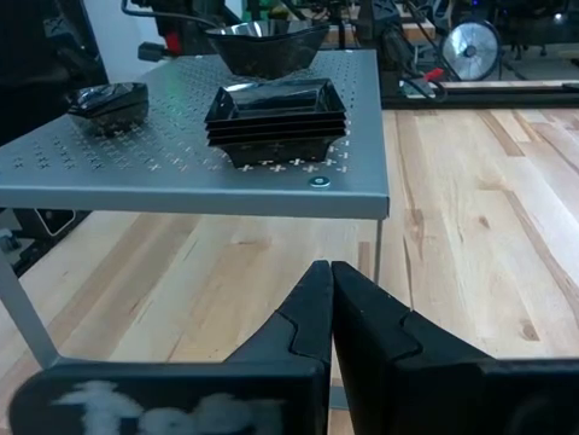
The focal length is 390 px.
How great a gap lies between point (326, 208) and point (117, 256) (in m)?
0.304

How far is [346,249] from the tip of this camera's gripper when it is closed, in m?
0.285

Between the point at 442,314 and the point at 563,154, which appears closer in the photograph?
the point at 442,314

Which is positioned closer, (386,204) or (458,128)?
(386,204)

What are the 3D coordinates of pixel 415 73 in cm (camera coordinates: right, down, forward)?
(23.4, -26.7, 71.8)

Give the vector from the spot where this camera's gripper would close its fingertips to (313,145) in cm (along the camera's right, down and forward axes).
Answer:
(-0.3, -5.1, 7.4)

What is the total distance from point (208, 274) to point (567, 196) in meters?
0.406

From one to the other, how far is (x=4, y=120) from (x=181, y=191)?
1.780 m

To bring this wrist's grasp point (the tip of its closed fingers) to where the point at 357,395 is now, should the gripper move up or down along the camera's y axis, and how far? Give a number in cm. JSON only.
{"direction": "down", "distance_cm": 1.8}

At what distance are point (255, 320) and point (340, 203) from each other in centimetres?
18.3

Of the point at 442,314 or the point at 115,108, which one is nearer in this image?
the point at 115,108

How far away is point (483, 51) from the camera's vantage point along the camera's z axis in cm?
311.7

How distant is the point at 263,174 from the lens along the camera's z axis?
18.6 cm

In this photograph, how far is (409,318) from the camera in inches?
2.78

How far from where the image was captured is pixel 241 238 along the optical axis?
1.363 ft

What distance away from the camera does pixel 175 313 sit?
33.4 centimetres

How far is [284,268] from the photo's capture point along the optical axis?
14.62 inches

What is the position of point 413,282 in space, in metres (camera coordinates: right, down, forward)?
(0.109, 0.057, 0.343)

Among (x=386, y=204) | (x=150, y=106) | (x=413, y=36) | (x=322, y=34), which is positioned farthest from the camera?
(x=413, y=36)

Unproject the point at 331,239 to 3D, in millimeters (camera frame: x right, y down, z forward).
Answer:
(43, 23, 403)

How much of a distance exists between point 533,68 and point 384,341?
443.5cm

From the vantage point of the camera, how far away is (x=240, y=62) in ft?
1.211

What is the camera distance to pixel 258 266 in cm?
37.8

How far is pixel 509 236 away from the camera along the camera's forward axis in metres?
0.385

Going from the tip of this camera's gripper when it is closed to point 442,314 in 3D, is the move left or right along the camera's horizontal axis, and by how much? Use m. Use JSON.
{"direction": "right", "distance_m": 0.108}

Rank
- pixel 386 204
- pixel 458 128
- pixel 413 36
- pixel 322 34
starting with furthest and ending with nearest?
pixel 413 36
pixel 458 128
pixel 322 34
pixel 386 204

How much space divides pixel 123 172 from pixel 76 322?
195mm
